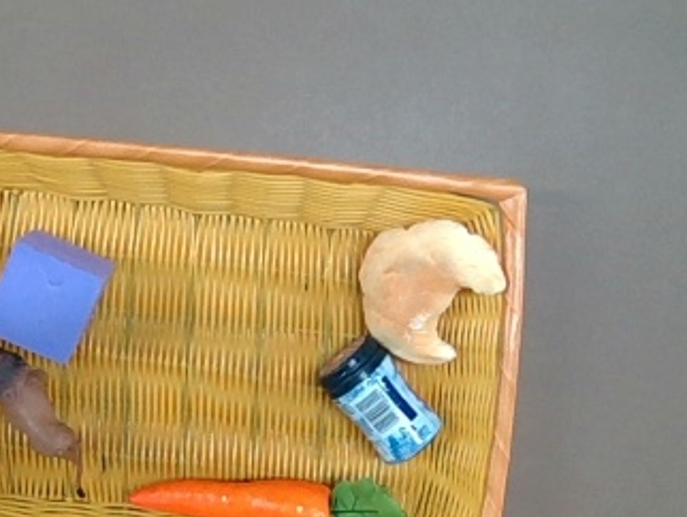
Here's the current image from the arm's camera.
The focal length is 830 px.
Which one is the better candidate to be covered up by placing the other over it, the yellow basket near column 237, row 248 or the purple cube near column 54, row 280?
The purple cube.

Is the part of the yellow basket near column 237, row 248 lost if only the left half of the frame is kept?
No.

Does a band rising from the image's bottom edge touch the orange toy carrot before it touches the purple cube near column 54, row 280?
Yes.

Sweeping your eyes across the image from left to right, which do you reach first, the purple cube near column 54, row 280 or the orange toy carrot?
The purple cube.

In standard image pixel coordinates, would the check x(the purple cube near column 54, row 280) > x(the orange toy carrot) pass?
No.

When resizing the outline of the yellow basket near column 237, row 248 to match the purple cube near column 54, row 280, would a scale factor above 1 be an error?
Yes.

